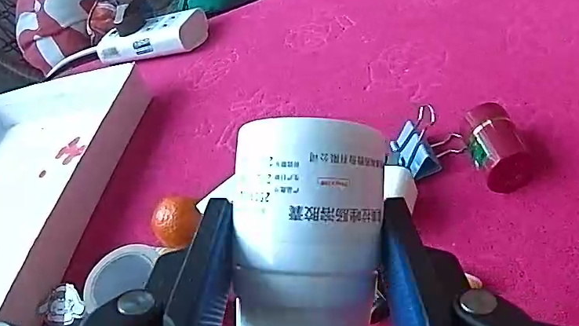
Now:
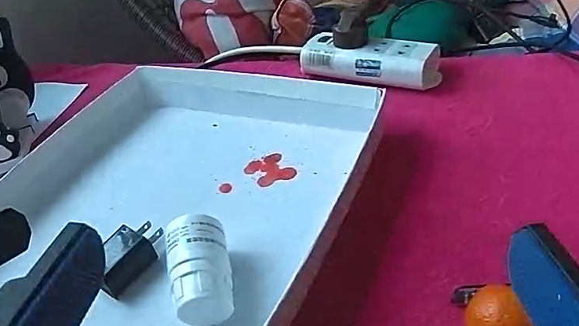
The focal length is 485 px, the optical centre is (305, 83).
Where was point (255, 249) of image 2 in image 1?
hidden
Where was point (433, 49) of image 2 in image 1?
[192, 13]
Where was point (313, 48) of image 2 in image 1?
[105, 43]
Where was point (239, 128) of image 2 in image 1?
[56, 125]
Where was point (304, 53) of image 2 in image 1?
[100, 49]
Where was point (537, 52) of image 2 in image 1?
out of view
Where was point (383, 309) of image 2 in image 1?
[126, 234]
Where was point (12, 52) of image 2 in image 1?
out of view
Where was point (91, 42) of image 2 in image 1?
out of view
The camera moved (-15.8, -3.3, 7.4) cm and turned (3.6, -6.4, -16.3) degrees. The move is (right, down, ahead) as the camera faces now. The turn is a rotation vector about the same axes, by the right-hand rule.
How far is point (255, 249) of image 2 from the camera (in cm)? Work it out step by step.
Match in image 1: hidden, so can't triangulate
Depth by eye ~ 29.1 cm
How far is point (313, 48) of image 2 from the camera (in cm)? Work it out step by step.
Match in image 1: (105, 43)
Lens distortion: too large to triangulate
Depth by eye ~ 46.2 cm
